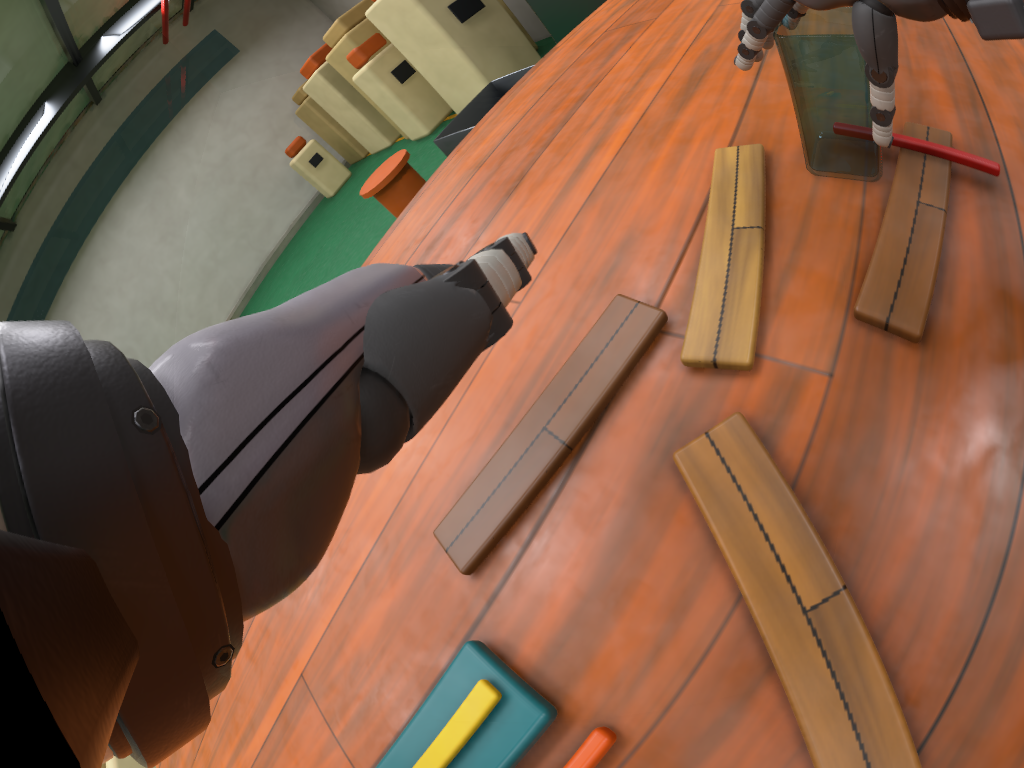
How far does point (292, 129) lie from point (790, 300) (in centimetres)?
758.7

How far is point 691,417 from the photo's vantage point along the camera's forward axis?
255 millimetres

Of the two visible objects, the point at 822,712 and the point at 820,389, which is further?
the point at 820,389

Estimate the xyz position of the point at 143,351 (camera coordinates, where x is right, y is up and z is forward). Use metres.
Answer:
(-5.619, 0.496, 4.867)

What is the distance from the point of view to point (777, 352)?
237 millimetres

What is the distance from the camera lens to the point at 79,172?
11.070 feet

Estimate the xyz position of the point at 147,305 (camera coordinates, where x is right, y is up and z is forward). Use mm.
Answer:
(-5467, 1177, 4759)

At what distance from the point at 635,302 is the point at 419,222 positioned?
47.8 centimetres

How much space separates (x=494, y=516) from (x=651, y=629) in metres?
0.133

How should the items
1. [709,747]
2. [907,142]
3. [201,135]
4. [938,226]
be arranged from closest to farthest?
[709,747] < [938,226] < [907,142] < [201,135]

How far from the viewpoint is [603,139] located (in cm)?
47.5

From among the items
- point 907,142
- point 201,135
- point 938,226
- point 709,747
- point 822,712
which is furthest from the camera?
point 201,135

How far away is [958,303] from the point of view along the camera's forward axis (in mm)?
164

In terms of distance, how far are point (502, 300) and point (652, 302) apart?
0.229 meters

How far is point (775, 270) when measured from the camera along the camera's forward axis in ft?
0.859

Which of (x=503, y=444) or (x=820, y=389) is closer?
(x=820, y=389)

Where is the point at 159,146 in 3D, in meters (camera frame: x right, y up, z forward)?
(-5.207, 3.508, 4.148)

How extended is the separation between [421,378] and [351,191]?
5.958 metres

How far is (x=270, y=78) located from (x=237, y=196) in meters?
2.057

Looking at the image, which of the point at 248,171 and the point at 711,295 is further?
the point at 248,171

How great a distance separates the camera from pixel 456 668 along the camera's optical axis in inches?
9.39

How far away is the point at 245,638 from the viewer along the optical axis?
1.382 ft

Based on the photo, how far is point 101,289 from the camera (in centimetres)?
416.5
